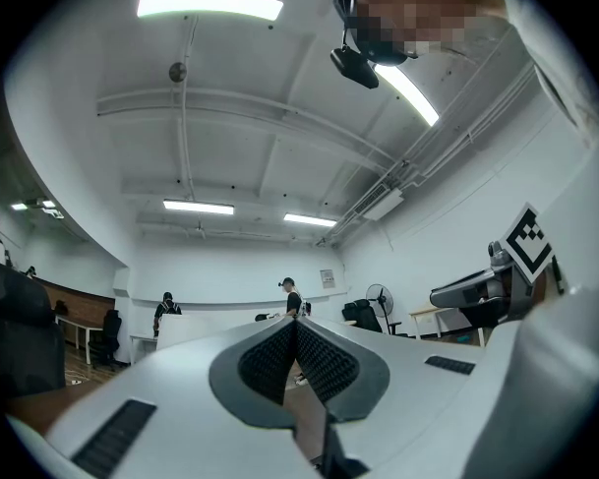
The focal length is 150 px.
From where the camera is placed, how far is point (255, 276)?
359.2cm

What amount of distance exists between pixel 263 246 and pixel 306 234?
1.284 meters

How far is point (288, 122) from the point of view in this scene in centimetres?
190.2

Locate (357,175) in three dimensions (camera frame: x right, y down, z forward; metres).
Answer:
(1.286, -1.424, 3.036)

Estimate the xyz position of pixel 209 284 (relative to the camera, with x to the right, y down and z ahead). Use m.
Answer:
(-2.096, 1.045, 3.038)

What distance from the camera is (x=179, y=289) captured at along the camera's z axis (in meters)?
2.681

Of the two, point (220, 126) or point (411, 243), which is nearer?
point (220, 126)

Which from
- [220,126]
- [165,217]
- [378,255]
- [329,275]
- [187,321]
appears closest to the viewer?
[187,321]

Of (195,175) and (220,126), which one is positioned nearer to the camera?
(220,126)

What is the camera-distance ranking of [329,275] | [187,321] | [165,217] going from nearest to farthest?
[187,321]
[165,217]
[329,275]

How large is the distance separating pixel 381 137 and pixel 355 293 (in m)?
4.085

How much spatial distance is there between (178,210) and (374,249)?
4971mm

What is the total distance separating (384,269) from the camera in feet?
11.348

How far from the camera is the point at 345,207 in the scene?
12.902ft

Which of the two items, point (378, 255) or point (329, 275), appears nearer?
point (378, 255)

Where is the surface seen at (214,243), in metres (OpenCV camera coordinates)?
(-2.156, 0.095, 3.481)

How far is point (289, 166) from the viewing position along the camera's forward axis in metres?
2.634

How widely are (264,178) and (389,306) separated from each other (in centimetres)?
378.8

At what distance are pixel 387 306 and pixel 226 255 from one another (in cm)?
405.4

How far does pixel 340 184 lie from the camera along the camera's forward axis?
125.76 inches

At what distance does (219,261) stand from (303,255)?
2.356 metres

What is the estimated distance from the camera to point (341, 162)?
8.878 feet

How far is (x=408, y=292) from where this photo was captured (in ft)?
9.151
